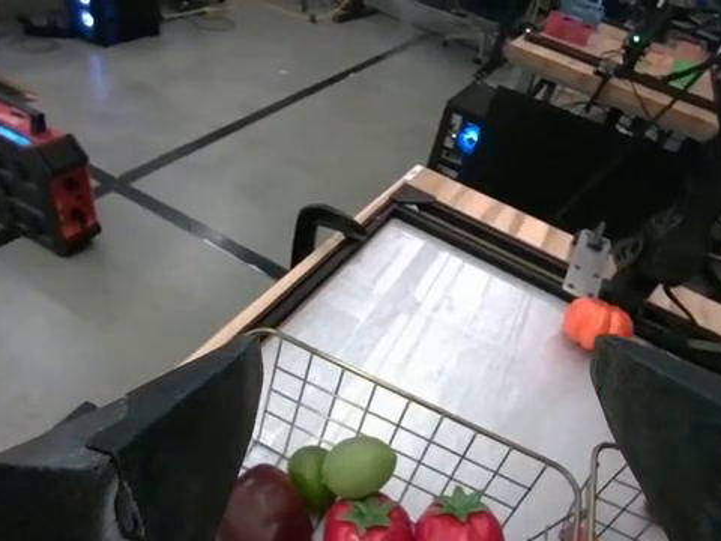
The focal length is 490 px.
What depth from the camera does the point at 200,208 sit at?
2.061m

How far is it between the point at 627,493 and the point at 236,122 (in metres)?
2.580

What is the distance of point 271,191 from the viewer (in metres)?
2.245

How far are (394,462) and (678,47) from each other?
2602 mm

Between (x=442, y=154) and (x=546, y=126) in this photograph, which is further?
(x=442, y=154)

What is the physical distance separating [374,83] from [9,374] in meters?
2.879

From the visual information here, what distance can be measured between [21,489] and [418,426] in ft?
1.591

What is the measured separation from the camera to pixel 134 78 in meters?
2.798

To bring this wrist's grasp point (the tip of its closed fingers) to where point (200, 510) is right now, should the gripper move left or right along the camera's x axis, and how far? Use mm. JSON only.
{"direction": "left", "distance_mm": 42}

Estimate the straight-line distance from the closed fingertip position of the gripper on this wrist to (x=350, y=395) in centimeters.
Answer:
42.2

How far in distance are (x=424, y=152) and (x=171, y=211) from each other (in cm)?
149.0

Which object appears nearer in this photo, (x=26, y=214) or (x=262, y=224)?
(x=26, y=214)

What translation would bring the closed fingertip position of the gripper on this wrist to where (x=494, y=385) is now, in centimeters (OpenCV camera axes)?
(14.3, 11.5, 45.4)

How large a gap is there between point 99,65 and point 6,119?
59.95 inches

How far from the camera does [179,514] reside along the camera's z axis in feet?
0.243

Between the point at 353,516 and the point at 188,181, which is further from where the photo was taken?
the point at 188,181

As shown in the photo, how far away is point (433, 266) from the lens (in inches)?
27.60

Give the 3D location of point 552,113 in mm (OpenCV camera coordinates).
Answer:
(717, -586, 1784)

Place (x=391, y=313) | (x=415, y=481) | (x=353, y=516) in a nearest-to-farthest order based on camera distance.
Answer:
(x=353, y=516) → (x=415, y=481) → (x=391, y=313)

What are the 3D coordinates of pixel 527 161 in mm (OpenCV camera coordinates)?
(665, -431, 1898)

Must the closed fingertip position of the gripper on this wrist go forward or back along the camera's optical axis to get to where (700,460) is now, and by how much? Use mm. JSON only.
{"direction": "back", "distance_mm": 37}

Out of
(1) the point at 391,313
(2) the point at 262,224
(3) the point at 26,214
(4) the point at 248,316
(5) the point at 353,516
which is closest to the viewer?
(5) the point at 353,516

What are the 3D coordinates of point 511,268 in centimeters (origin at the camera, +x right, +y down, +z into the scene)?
(22.9, -0.3, 72.5)

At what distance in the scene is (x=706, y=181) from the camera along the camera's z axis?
0.551m

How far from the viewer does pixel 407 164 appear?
2.703 meters

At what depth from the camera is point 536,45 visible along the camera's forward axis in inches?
73.11

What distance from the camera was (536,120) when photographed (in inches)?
71.71
